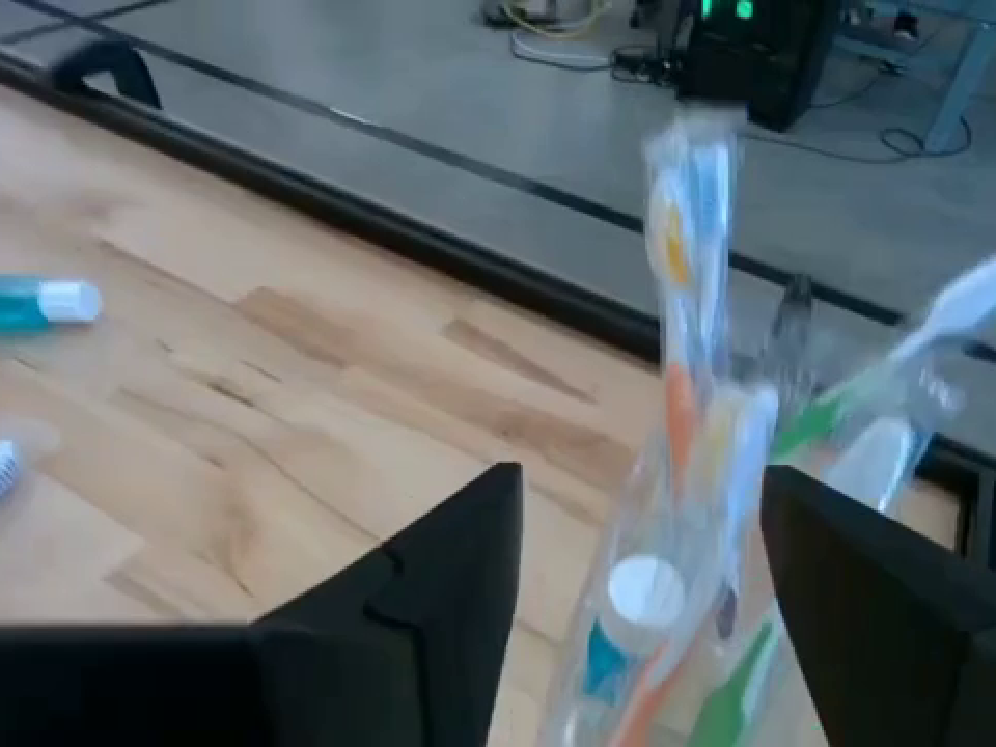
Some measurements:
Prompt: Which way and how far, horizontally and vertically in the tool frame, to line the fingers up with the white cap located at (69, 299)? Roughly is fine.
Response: Left by 29 centimetres, down by 3 centimetres

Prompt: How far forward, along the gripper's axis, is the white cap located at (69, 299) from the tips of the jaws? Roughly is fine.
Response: 26 centimetres

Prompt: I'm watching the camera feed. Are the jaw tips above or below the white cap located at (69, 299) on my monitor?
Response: Below

